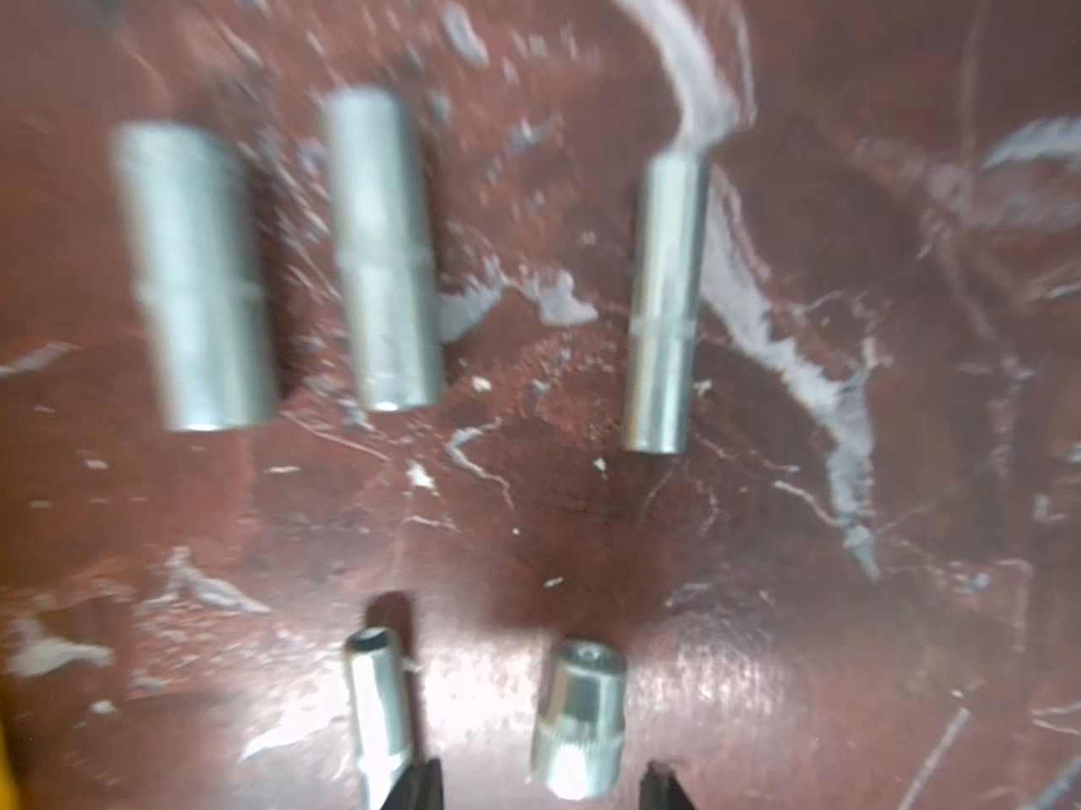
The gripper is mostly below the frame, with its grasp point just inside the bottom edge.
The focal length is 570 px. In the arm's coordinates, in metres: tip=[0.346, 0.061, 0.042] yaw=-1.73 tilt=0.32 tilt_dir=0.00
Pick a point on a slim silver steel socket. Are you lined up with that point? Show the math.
Slim silver steel socket: at (178, 174)
Going straight down, the gripper lands at: (543, 705)
Offset right in the picture ≈ -0.060 m
Offset up in the picture ≈ 0.095 m
Picture right, in the arm's axes = (cos(yaw), sin(yaw)) = (cos(-1.73), sin(-1.73)) = (-0.159, -0.987)
Picture up, in the arm's axes = (-sin(yaw), cos(yaw)) = (0.987, -0.159)
Move = offset right * picture right + offset up * picture up = -0.060 * (-0.159, -0.987) + 0.095 * (0.987, -0.159) = (0.103, 0.044) m
Goal = tip + move = (0.346, 0.061) + (0.103, 0.044) = (0.449, 0.105) m
Distance to move = sqrt(0.103^2 + 0.044^2) = 0.112 m
Lined up (within 0.02 m)? 0.112 >= 0.02, so no
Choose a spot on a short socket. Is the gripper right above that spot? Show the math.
Short socket: at (576, 749)
Going straight down, the gripper lands at: (543, 705)
Offset right in the picture ≈ 0.007 m
Offset up in the picture ≈ -0.007 m
Picture right, in the arm's axes = (cos(yaw), sin(yaw)) = (cos(-1.73), sin(-1.73)) = (-0.159, -0.987)
Picture up, in the arm's axes = (-sin(yaw), cos(yaw)) = (0.987, -0.159)
Move = offset right * picture right + offset up * picture up = 0.007 * (-0.159, -0.987) + (-0.007) * (0.987, -0.159) = (-0.008, -0.006) m
Goal = tip + move = (0.346, 0.061) + (-0.008, -0.006) = (0.338, 0.055) m
Distance to move = sqrt((-0.008)^2 + (-0.006)^2) = 0.010 m
Lined up (within 0.02 m)? 0.010 < 0.02, so yes
